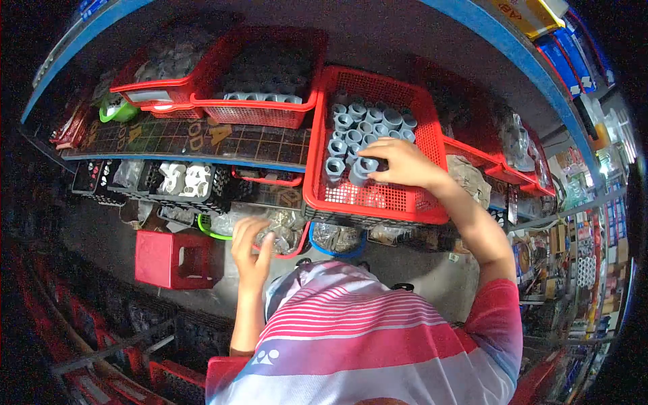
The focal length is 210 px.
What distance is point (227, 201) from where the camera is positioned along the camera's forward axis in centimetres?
77.6

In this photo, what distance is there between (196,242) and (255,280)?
0.987 m

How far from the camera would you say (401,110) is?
1.394ft

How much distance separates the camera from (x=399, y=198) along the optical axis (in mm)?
454

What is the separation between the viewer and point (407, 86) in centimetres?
42.1

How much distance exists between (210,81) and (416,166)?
1.629ft

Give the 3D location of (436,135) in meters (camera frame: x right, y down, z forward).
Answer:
(0.246, -0.164, 0.390)

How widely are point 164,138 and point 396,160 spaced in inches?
22.57

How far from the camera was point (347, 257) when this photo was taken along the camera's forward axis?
48.69 inches

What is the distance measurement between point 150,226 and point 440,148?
1549mm

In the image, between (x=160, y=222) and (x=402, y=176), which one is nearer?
(x=402, y=176)

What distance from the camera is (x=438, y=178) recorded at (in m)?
0.278

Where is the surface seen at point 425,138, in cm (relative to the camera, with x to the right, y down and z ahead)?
(23.0, -16.2, 41.6)

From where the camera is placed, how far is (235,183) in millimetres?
799

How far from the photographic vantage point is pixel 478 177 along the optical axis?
46.1 centimetres

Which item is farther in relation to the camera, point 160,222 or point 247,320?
point 160,222

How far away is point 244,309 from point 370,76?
21.90 inches

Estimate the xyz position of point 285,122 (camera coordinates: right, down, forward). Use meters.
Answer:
(-0.091, -0.199, 0.442)

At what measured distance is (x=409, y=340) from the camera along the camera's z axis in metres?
0.179

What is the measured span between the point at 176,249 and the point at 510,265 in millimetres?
1205
